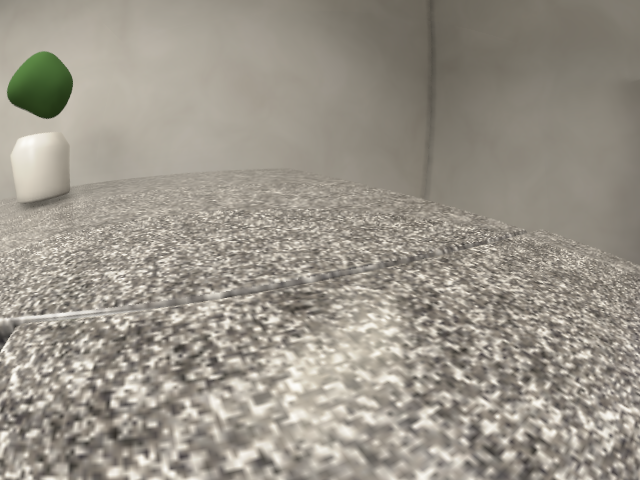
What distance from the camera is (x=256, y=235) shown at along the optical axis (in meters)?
0.325

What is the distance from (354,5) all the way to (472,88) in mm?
899

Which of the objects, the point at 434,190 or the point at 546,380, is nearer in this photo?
the point at 546,380

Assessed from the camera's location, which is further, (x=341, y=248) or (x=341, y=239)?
(x=341, y=239)

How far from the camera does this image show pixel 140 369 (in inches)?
4.49

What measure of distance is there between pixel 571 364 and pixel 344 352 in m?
0.137

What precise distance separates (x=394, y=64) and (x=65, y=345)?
2.015 metres

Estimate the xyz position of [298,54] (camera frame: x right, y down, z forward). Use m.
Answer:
(-0.115, -0.990, 1.336)

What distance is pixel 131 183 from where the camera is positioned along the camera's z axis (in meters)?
0.830

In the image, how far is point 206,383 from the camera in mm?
114

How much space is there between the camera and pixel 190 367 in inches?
4.80

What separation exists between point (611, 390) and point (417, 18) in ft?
7.509

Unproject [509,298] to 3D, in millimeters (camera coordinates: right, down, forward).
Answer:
(149, 46, 193)

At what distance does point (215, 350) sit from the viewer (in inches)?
5.38

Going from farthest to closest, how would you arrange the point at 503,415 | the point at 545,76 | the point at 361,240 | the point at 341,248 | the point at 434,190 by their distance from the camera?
the point at 434,190, the point at 545,76, the point at 361,240, the point at 341,248, the point at 503,415

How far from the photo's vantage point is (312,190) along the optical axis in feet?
2.173

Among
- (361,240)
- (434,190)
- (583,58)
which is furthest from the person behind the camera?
(434,190)

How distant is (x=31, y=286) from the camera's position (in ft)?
0.538

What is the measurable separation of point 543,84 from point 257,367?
1787 mm

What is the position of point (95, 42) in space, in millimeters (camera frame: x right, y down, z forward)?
(-1052, -925, 849)

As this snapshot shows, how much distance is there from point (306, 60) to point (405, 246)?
1450mm

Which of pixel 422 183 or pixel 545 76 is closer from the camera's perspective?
pixel 545 76

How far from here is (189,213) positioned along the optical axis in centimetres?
42.0
